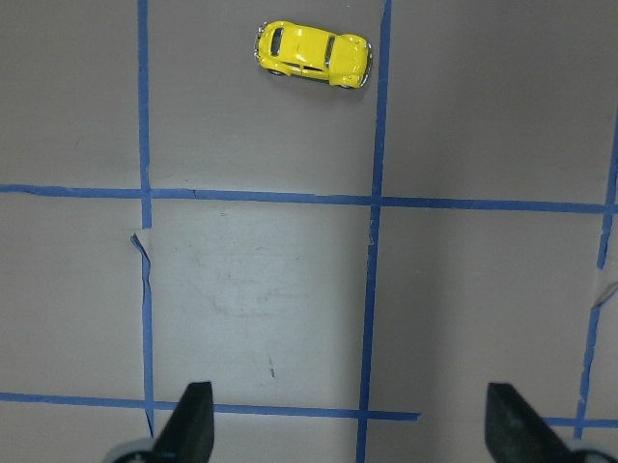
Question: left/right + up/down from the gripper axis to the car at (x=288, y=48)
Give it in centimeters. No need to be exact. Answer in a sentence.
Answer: To line the gripper up with the car at (x=288, y=48) in its own frame, it should move 4 cm left and 20 cm up.

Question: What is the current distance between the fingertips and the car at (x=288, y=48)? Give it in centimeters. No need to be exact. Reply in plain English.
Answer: Straight-line range from the fingertips to the car at (x=288, y=48): 35 cm.

